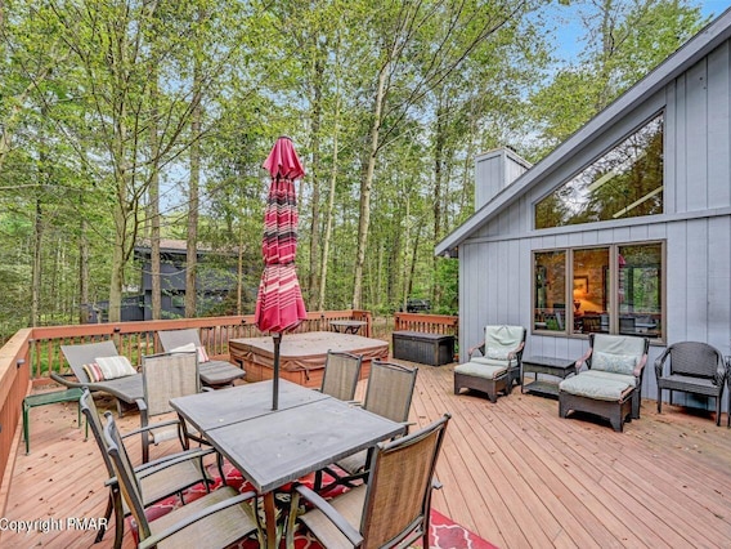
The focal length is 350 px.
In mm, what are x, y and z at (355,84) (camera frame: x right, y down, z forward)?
(-286, -5433, 10020)

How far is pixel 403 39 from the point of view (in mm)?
9401

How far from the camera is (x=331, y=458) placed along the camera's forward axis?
1.91 m

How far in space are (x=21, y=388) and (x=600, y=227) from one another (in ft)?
26.4

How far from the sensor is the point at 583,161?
19.1ft

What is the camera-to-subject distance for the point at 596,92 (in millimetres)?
11027

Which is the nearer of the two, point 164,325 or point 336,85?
point 164,325

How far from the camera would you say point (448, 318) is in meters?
7.87

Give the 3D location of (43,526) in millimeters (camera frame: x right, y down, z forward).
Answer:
(-2210, 1723, 2348)

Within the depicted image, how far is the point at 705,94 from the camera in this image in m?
4.86

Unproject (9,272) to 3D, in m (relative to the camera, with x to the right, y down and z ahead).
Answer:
(-10.75, -0.06, 10.33)

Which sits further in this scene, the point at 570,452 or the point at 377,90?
the point at 377,90

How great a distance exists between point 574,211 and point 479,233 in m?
1.68

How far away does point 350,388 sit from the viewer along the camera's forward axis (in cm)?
322

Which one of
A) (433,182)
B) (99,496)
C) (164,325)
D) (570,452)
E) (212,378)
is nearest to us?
(99,496)

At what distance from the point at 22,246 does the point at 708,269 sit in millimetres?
14995

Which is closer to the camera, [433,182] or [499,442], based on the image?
[499,442]

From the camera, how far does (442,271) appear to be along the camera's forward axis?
9409 mm

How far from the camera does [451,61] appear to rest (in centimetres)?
1027

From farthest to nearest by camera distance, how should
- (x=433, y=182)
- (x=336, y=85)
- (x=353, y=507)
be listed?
(x=433, y=182) → (x=336, y=85) → (x=353, y=507)

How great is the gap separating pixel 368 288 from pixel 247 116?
35.7 feet

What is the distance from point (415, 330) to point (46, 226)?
10279 millimetres

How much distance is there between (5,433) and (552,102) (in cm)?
1440
